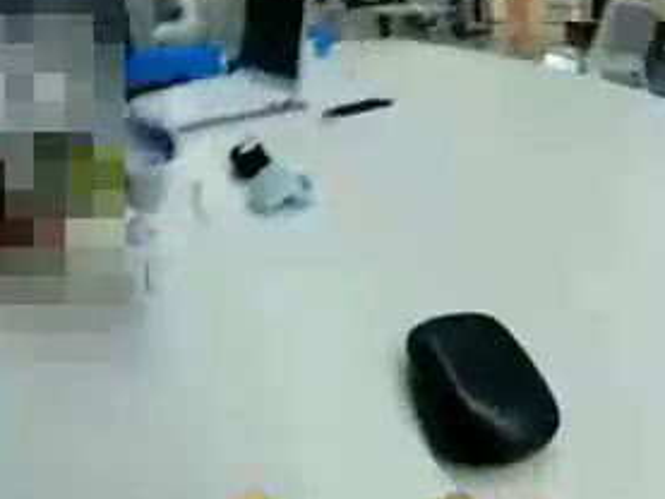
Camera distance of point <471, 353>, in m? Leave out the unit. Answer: 0.224
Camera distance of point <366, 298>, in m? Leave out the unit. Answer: 0.311
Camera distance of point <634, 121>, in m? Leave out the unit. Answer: 0.686
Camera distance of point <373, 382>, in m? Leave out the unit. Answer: 0.248
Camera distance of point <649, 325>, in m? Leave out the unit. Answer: 0.268
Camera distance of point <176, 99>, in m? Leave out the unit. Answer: 0.835
